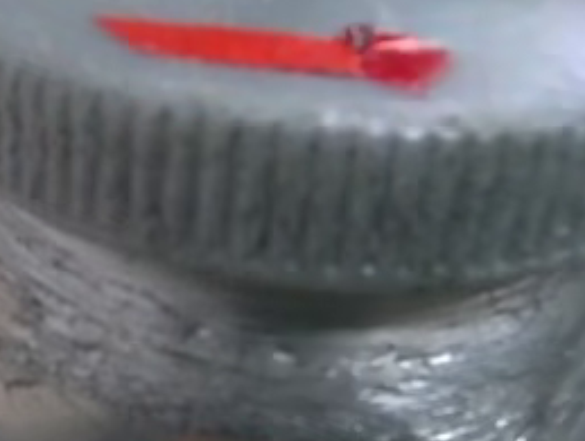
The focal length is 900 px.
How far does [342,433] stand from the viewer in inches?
2.09

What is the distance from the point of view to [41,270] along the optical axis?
52mm

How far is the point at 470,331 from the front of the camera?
5.4cm

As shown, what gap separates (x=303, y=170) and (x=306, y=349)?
0.010 metres

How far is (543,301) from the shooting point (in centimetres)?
5.6

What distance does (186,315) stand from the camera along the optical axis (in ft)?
0.167

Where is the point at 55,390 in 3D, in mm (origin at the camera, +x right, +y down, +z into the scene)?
(-15, 11, 53)

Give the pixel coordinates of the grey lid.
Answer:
[310,66]

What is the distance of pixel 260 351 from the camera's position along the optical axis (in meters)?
0.051

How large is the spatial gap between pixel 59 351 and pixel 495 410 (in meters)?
0.027

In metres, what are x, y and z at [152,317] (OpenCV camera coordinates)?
(-0.008, 0.006, 0.051)

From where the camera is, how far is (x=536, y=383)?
5.7cm

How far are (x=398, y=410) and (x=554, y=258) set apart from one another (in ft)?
0.040

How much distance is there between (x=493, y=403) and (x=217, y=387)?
1.7cm

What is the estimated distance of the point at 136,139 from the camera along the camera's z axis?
0.161 ft
